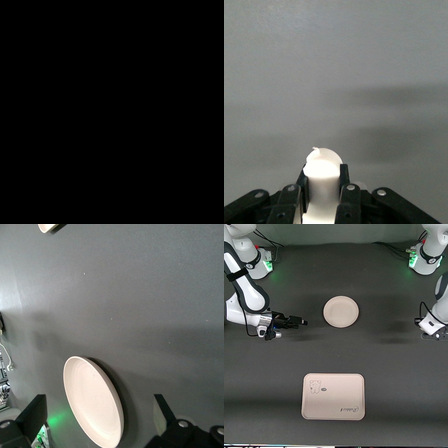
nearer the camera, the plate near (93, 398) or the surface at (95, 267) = surface at (95, 267)
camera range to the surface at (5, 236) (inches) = 23
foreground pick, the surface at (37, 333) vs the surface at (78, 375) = surface at (78, 375)
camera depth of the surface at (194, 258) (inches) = 7
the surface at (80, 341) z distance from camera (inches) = 15
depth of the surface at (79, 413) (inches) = 17
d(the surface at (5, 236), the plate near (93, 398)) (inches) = 23
